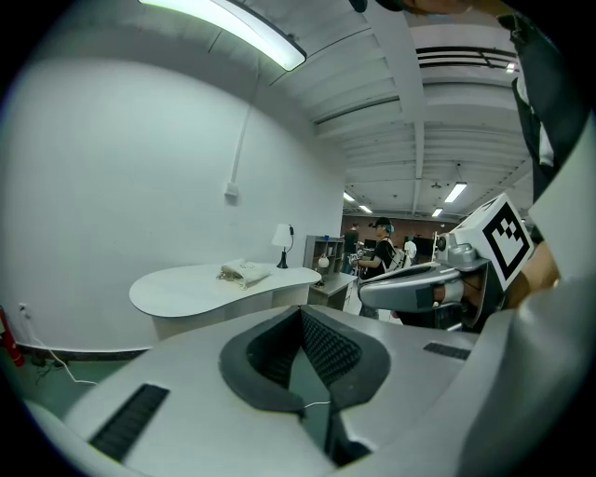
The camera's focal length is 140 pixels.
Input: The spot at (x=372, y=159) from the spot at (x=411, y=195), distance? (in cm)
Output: 204cm.
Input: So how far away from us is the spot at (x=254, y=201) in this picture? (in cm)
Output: 116cm.
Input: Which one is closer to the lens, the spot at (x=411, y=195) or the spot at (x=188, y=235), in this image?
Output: The spot at (x=188, y=235).
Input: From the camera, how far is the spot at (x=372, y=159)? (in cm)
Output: 228cm.
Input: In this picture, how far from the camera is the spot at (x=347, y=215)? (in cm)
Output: 479cm.
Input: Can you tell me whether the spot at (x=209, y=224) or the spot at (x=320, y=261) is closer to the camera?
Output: The spot at (x=209, y=224).
